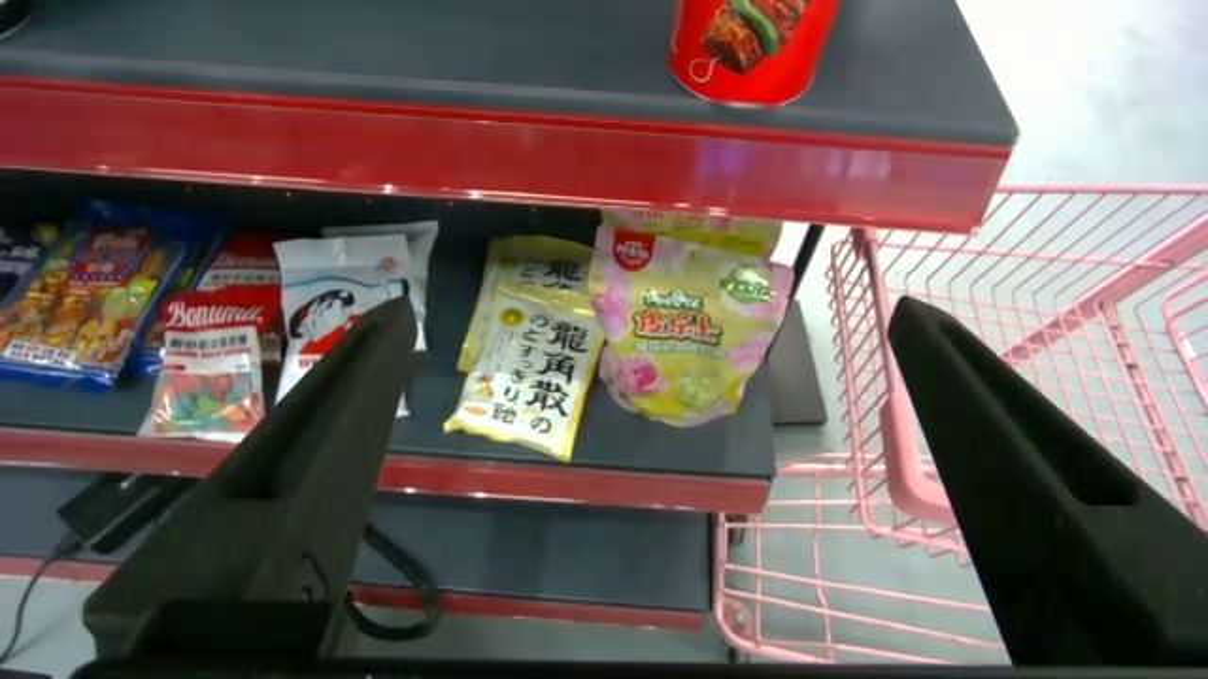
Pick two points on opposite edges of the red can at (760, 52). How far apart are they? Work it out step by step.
True size ~ 7.0 cm
Opposite edges: (672, 52), (820, 52)
Size in the image = 820 - 672 = 148 px
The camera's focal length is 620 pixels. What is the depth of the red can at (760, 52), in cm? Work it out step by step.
Depth = focal length * true size / size in the image = 620 * 7.0 / 148 = 29.3 cm
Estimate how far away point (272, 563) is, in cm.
6.9
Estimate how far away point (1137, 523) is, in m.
0.074
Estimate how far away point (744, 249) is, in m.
0.521
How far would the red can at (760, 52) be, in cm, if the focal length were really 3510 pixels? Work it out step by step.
Depth = focal length * true size / size in the image = 3510 * 7.0 / 148 = 166.0 cm
